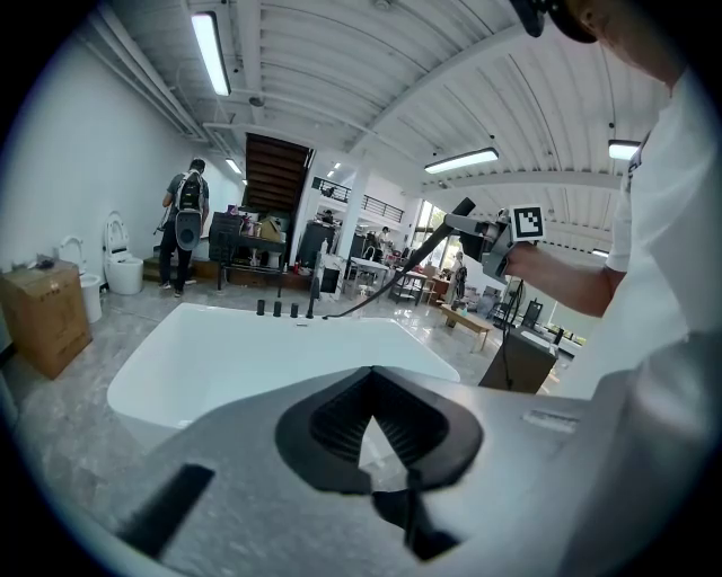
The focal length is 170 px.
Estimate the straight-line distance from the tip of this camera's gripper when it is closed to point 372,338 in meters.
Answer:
0.986

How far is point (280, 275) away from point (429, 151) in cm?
316.5

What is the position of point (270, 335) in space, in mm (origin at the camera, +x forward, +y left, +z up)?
(809, 508, -262)

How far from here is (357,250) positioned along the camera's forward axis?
3.708 m

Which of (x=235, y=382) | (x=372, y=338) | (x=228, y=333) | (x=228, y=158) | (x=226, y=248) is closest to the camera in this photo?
(x=235, y=382)

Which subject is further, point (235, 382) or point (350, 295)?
point (350, 295)

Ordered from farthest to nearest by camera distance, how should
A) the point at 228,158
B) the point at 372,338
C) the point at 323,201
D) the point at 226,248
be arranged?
the point at 323,201
the point at 228,158
the point at 226,248
the point at 372,338

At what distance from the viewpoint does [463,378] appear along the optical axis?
67.37 inches

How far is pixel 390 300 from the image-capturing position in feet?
13.369

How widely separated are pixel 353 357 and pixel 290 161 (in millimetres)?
4106

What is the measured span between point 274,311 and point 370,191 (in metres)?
6.652

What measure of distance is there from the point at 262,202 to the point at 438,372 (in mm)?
5222

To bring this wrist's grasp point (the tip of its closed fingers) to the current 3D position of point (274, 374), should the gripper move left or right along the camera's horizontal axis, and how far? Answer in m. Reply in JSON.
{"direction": "left", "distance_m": 0.383}

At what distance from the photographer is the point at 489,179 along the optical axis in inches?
88.34

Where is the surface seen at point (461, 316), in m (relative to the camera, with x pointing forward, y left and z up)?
(2.614, -1.593, -0.512)

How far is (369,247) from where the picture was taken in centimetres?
382.7

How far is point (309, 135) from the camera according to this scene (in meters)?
2.304

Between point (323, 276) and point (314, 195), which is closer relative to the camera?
point (323, 276)

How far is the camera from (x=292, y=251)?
10.220 feet

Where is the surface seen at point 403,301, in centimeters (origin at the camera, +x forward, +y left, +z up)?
(424.6, -92.8, -40.2)

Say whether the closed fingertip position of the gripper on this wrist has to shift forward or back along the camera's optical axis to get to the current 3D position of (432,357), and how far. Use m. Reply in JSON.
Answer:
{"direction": "forward", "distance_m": 0.858}

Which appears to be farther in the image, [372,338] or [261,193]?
[261,193]

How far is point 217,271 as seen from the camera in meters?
2.406

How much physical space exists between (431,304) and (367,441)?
452.6cm

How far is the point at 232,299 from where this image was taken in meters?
2.022

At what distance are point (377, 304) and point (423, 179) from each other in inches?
117.84

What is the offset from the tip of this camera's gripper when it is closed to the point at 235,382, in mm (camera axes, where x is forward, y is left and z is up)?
(387, 504, -314)
